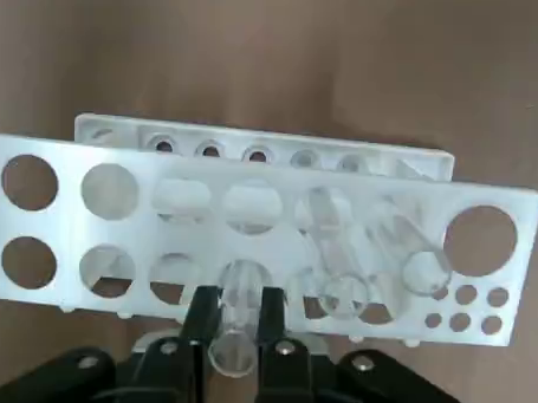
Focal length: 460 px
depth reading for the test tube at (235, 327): 5.2 in
